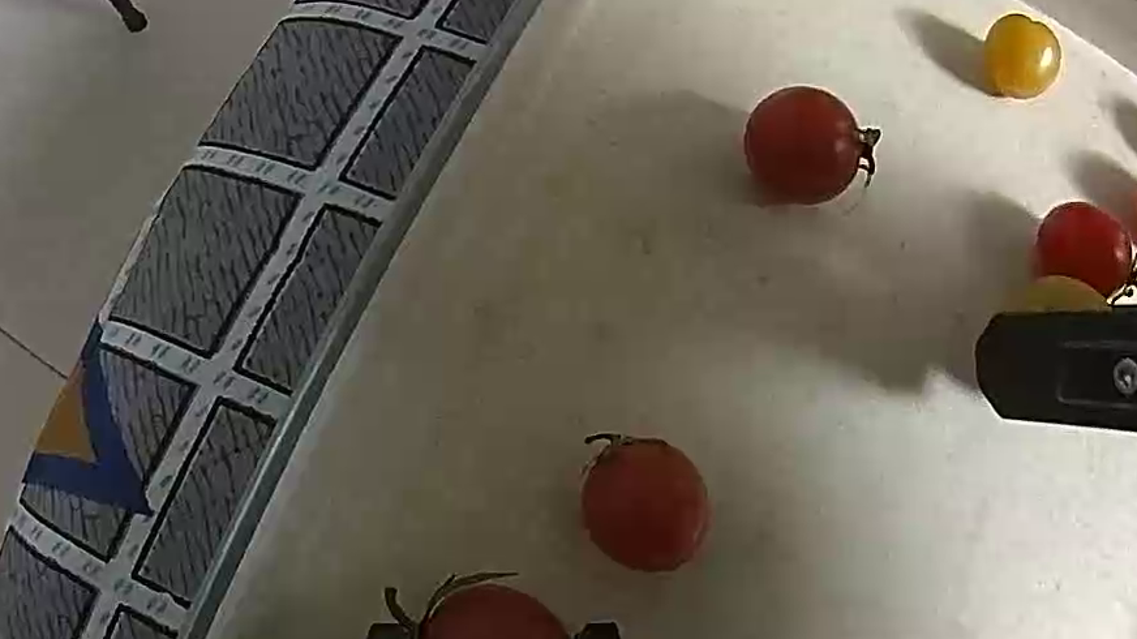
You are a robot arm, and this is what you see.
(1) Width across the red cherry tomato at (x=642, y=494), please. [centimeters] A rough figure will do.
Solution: Around 2 cm.
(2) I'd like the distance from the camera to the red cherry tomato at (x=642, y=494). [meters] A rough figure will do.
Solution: Around 0.12 m.
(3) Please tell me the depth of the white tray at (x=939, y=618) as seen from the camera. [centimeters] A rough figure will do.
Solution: Around 13 cm.
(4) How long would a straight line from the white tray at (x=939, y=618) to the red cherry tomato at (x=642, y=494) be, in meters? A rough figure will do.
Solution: Around 0.06 m.
